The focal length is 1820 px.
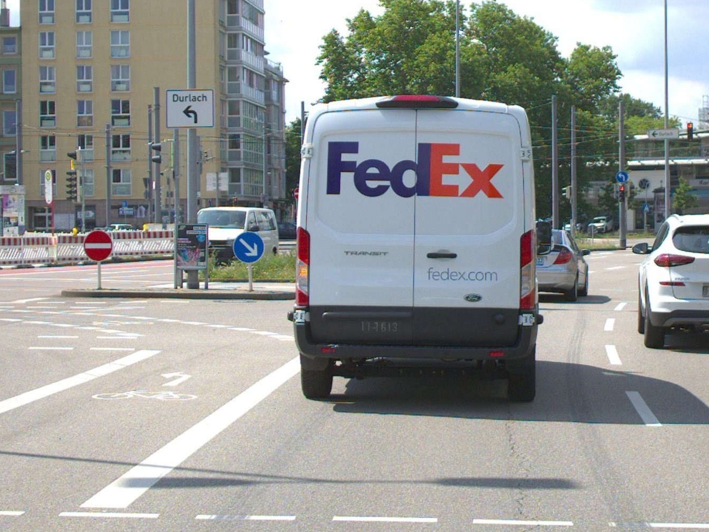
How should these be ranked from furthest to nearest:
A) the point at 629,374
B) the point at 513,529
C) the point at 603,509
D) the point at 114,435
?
1. the point at 629,374
2. the point at 114,435
3. the point at 603,509
4. the point at 513,529

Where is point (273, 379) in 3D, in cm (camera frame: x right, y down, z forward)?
(-77, 107, 1736)

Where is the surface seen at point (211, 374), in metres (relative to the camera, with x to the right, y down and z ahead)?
(-1.41, 1.06, 17.91)

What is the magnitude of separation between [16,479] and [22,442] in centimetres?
161

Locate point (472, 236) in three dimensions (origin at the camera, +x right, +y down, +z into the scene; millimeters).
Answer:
(924, -230, 14181)

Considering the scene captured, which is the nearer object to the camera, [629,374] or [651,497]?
[651,497]

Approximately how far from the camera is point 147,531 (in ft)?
29.4

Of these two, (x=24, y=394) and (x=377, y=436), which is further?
(x=24, y=394)

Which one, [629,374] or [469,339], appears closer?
[469,339]

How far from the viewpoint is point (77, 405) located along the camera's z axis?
14941 mm

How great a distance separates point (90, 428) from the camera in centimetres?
1318

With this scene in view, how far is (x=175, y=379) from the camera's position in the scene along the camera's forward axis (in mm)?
17126

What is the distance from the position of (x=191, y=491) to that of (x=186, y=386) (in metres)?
6.31

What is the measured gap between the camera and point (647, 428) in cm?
1377

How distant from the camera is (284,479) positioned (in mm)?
10786

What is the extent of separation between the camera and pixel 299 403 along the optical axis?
15.3m

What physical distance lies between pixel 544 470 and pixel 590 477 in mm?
412

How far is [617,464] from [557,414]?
289 centimetres

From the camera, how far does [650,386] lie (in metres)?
17.2

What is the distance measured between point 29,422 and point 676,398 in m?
5.83

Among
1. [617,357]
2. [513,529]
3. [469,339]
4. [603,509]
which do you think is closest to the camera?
[513,529]

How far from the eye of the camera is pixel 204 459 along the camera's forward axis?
11651 mm

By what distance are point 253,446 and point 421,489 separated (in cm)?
218
